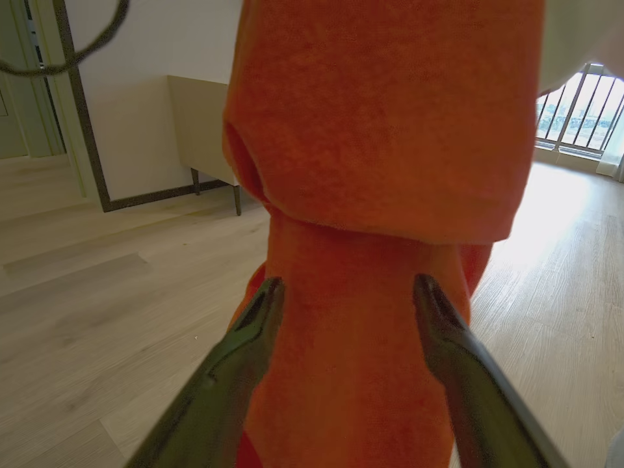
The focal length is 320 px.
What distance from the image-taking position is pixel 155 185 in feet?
4.758

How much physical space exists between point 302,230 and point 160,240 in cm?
118.0

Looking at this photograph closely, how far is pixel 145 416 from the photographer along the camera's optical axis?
61.3 centimetres

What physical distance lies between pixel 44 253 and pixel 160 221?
1.179 feet

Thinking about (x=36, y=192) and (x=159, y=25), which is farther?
(x=36, y=192)

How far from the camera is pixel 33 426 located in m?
0.586

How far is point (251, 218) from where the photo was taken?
135.5 cm

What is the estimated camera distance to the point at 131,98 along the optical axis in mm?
1267

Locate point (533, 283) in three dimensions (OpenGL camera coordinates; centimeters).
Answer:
(76.6, -17.2, -103.5)

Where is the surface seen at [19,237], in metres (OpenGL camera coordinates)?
(-0.995, -0.012, -1.164)

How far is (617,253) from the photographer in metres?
1.251

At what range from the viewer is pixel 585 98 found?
2495 mm

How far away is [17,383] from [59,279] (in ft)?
1.207

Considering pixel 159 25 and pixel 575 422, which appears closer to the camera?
pixel 575 422

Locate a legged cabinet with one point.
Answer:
(203, 130)

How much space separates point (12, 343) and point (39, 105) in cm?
153.9

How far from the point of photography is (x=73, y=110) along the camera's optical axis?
1190mm

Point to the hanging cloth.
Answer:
[373,130]

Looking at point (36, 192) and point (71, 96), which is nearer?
point (71, 96)
